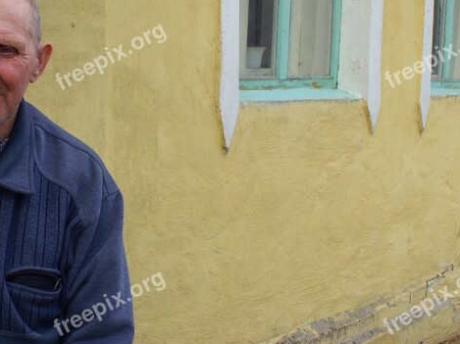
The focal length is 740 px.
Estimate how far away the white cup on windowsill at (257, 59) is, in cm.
378.3
